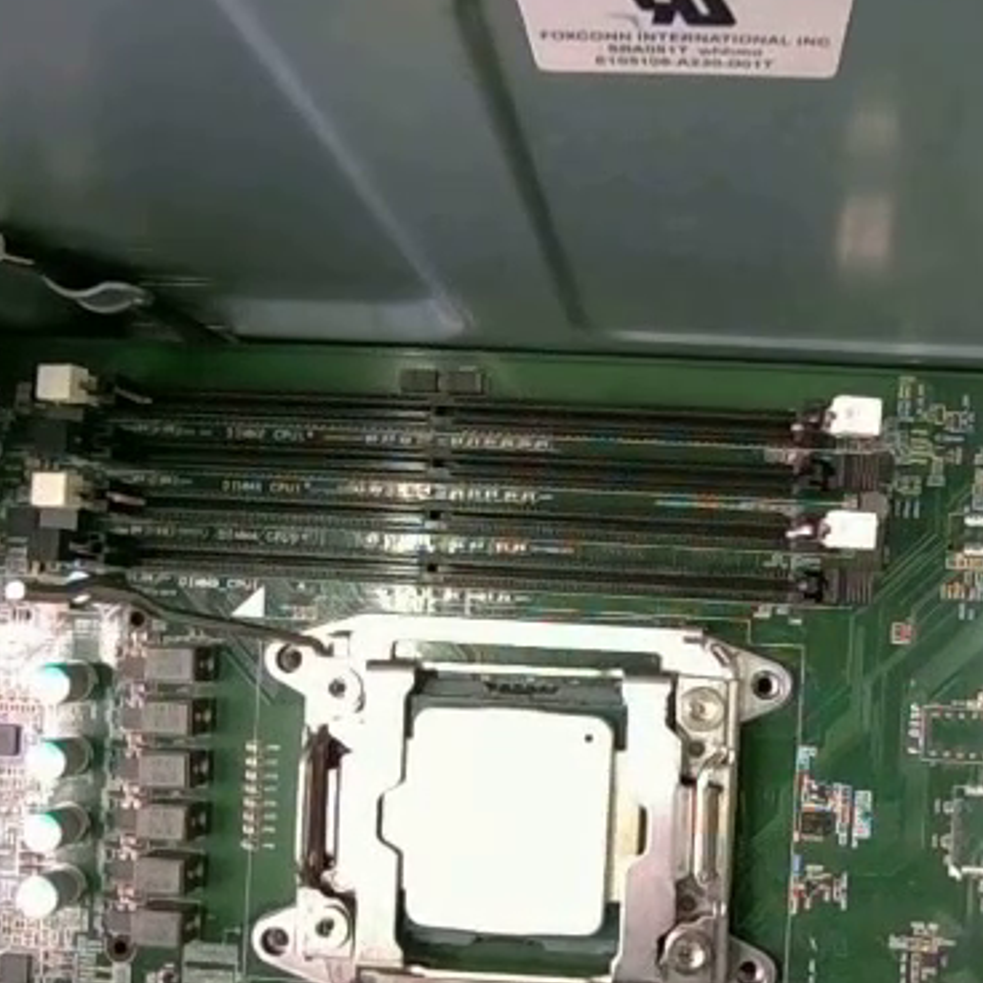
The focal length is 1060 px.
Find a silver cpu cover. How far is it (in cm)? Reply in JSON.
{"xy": [516, 778], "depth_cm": 20.0}
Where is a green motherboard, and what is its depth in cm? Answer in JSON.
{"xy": [978, 773], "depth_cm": 20.4}
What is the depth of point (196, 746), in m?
0.211
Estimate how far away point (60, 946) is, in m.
0.212
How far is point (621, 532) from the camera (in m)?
0.206
